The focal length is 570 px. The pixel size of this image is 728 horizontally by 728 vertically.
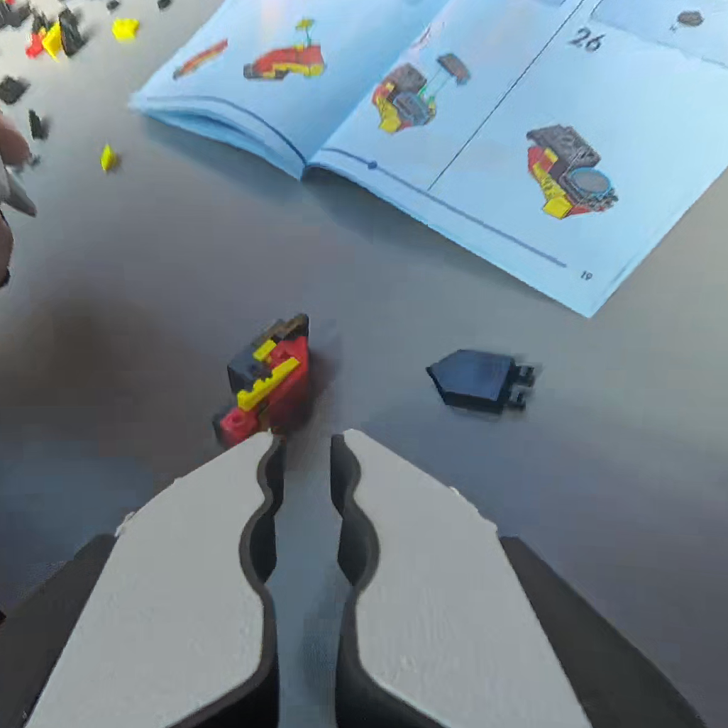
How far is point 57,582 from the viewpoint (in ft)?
0.247

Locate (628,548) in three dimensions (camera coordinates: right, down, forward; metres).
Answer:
(0.062, 0.045, 0.137)

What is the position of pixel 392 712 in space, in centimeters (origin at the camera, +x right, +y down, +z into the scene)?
(0.3, 4.1, 6.1)

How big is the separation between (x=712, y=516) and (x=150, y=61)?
34.3cm

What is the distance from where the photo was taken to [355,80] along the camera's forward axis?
0.829 ft

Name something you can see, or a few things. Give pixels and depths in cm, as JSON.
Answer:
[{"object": "grey table", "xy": [661, 465], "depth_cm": 14.5}, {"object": "assembly", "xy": [270, 384], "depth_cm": 17.2}, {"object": "open instruction booklet", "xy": [477, 97], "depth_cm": 21.4}]

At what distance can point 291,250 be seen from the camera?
22.7 cm

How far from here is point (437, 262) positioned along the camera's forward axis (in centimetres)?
20.2

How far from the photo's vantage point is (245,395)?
0.559 ft

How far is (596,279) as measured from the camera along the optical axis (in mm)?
178

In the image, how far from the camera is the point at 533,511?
0.148m

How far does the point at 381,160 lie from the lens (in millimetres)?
213
